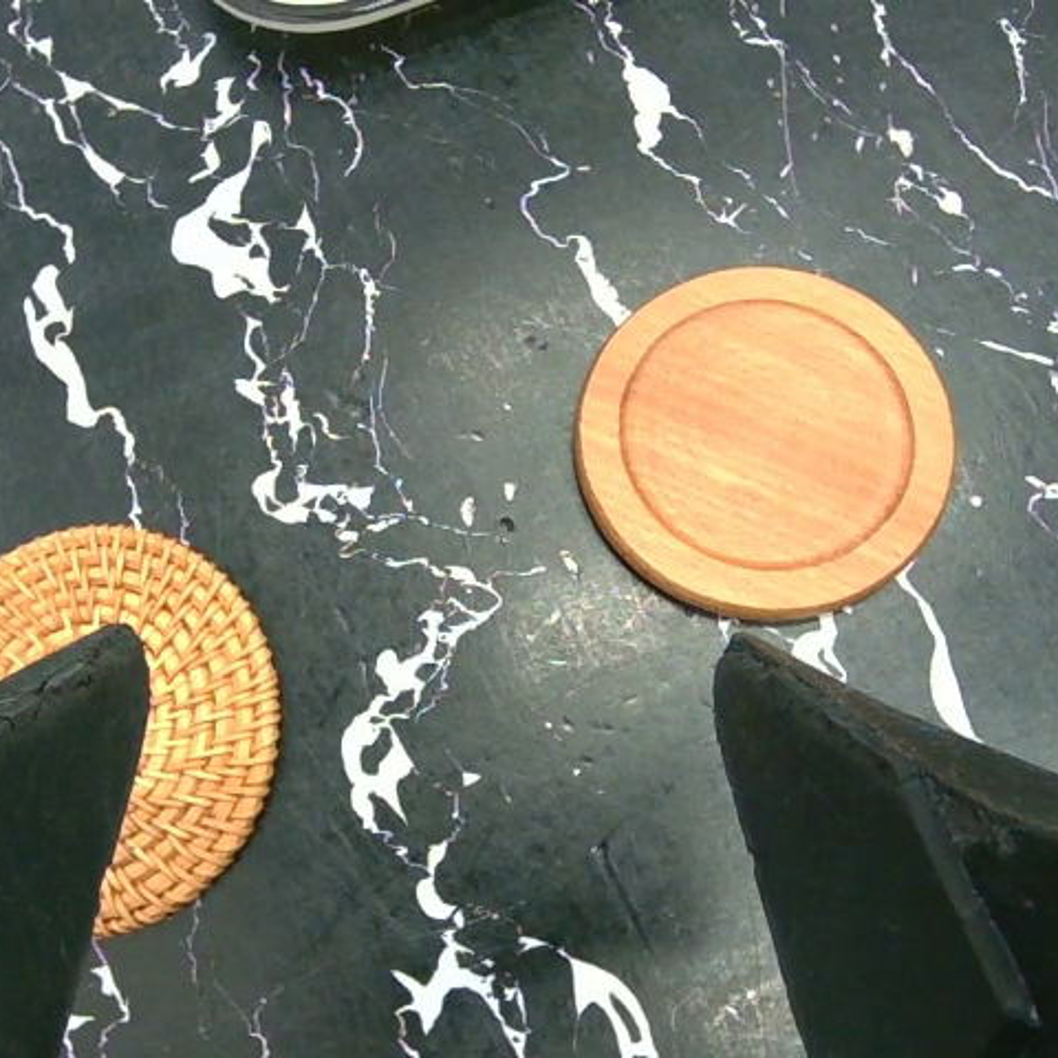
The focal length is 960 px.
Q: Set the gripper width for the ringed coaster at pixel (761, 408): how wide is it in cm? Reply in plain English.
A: 8.8 centimeters
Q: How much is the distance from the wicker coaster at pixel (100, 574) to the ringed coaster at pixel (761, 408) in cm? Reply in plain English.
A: The distance is about 16.8 centimeters.
